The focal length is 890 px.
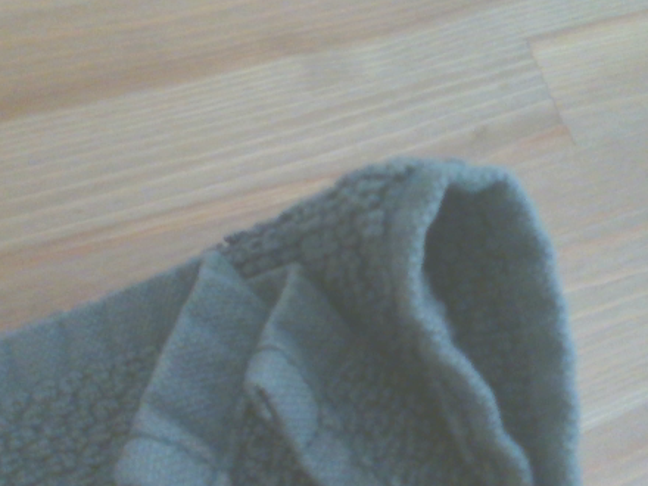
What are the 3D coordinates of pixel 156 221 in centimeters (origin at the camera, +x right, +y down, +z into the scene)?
(-4.2, -0.5, 22.3)

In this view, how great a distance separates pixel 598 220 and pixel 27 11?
6.60 inches

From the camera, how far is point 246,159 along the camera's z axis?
23.6cm

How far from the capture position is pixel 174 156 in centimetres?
23.1

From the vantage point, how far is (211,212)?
228 mm

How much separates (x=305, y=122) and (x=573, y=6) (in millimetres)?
105

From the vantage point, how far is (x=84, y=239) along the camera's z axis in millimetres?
217

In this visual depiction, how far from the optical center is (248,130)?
0.786 ft

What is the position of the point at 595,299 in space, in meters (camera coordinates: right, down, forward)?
(0.075, 0.016, 0.248)

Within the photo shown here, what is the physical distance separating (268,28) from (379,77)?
0.035m

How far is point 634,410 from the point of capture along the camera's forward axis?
239 mm

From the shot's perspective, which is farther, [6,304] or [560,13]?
[560,13]

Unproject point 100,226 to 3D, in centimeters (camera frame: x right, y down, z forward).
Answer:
(-5.4, -0.4, 21.9)

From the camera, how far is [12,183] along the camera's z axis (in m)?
0.217

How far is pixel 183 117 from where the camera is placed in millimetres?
236

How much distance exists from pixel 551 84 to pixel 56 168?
14.8 centimetres

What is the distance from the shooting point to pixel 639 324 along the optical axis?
24.9 centimetres

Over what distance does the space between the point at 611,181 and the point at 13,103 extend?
0.553ft
